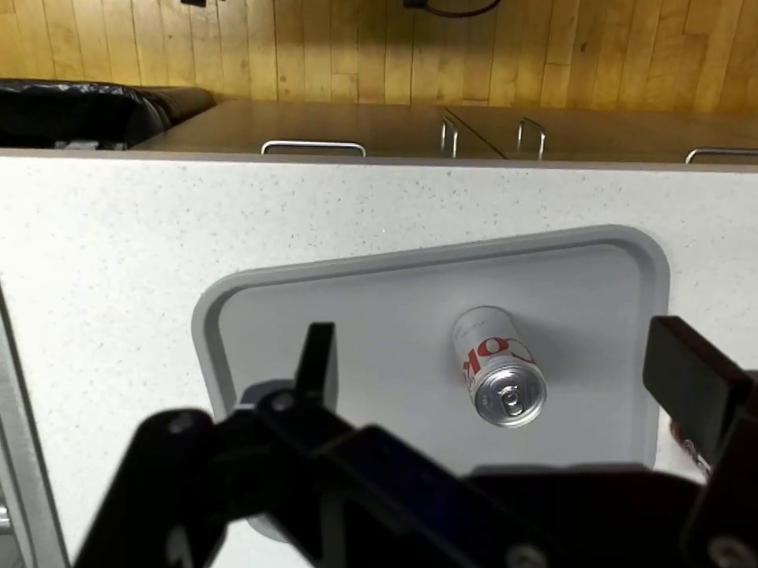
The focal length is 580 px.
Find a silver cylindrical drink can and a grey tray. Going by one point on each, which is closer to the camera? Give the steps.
Silver cylindrical drink can: pixel (502, 375), depth ≈ 42.2 cm
Grey tray: pixel (579, 281), depth ≈ 51.0 cm
Comparison: 42.2 < 51.0
Closer to the camera: silver cylindrical drink can
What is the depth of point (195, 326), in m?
0.494
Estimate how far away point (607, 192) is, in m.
0.482
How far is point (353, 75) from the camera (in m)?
1.254
